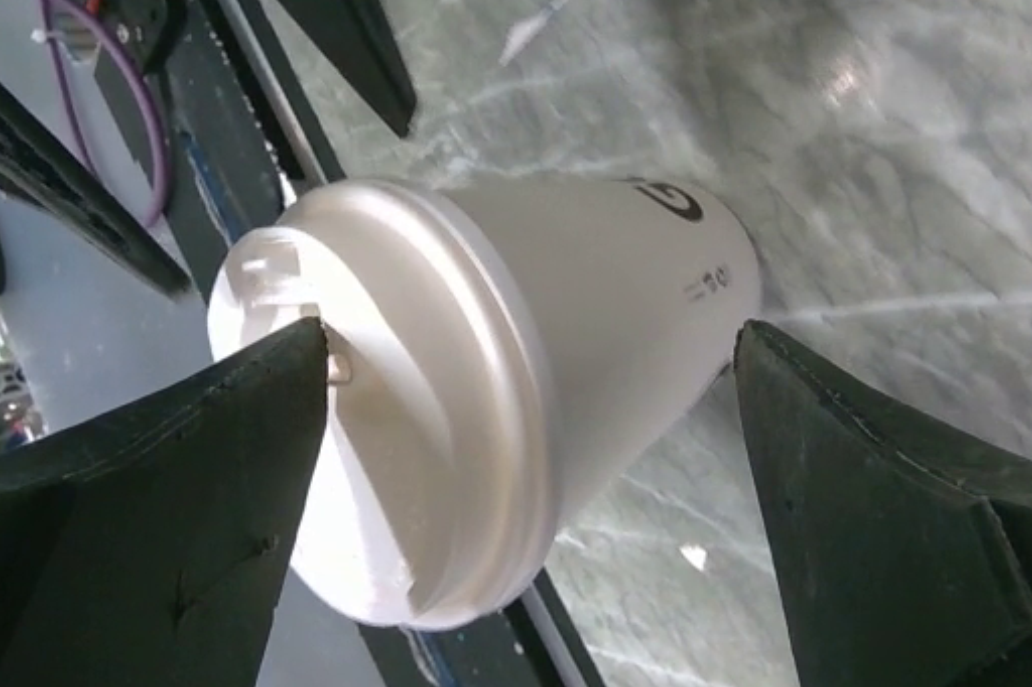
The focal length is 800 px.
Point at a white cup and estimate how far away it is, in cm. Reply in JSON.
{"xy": [527, 329], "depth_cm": 13.0}
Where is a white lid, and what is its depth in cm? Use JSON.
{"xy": [428, 526], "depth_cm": 12.9}
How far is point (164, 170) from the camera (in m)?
0.420
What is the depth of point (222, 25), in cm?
38.0
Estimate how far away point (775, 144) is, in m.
0.211
